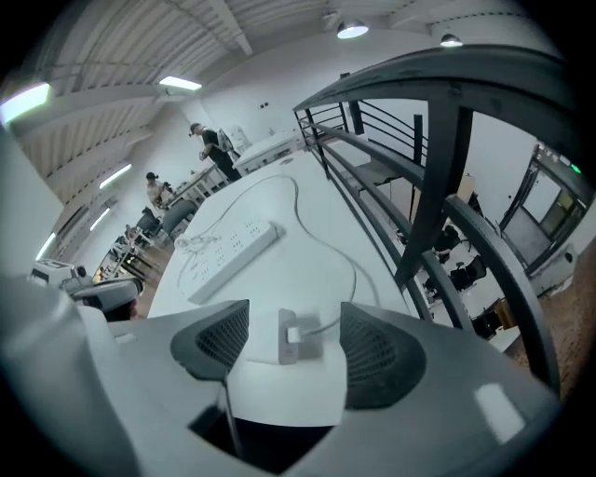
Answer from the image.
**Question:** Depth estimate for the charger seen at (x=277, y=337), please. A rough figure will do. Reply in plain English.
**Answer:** I'd estimate 0.11 metres.

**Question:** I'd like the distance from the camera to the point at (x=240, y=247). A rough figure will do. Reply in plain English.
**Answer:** It's about 0.25 metres away.

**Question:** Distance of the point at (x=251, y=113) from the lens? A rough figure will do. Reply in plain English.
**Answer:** Close to 2.65 metres.

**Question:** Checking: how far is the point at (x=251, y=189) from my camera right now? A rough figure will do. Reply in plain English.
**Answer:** The camera is 0.48 metres from the point at (x=251, y=189).

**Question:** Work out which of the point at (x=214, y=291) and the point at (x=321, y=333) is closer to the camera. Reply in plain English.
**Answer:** The point at (x=321, y=333) is closest.

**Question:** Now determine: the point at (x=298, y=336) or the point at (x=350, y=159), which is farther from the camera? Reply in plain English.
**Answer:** The more distant is the point at (x=350, y=159).

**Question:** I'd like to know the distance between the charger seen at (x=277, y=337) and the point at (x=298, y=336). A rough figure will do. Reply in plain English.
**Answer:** I'd say 0.02 metres.

